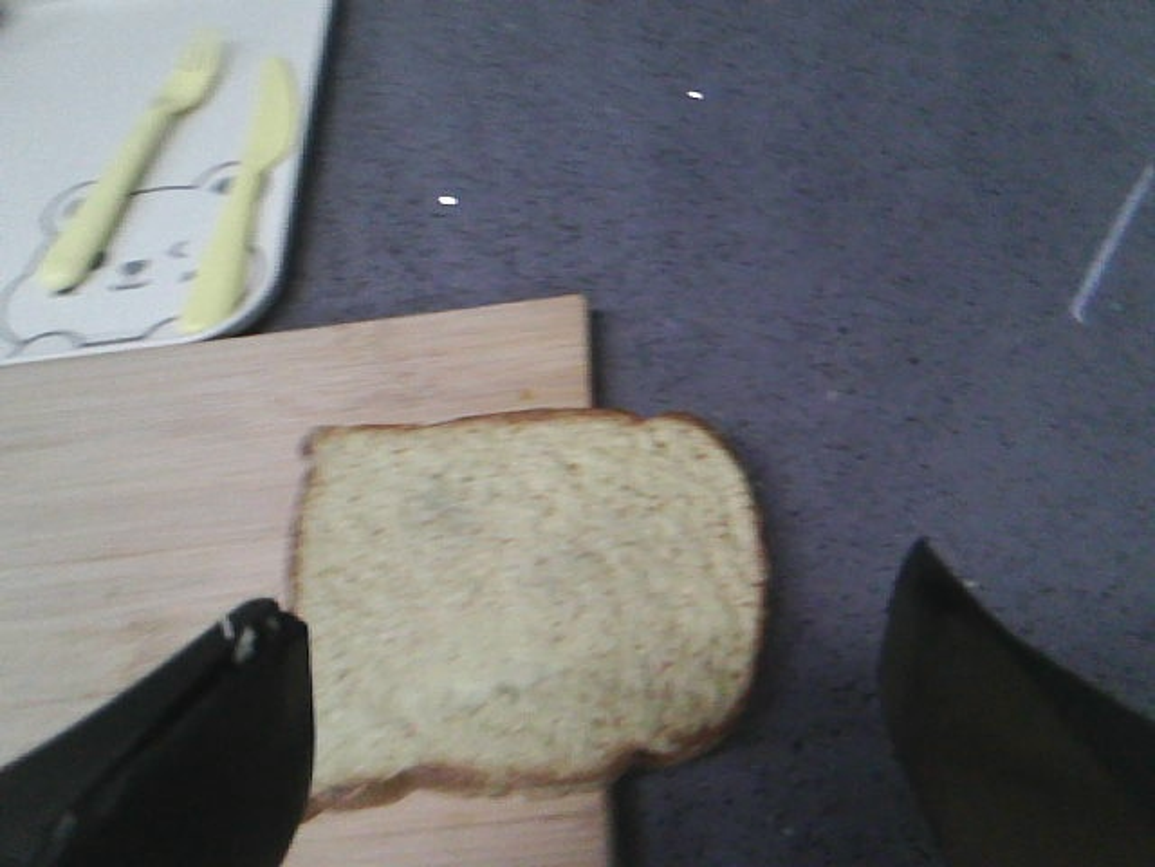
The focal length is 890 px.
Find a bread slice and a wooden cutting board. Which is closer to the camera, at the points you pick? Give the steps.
Bread slice: at (527, 587), depth: about 26.2 cm
Wooden cutting board: at (150, 461), depth: about 31.9 cm
Compare the depths: 26.2 < 31.9
Closer to the camera: bread slice
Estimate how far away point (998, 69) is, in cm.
39.5
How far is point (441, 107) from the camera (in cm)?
42.5
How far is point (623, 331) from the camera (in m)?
0.34
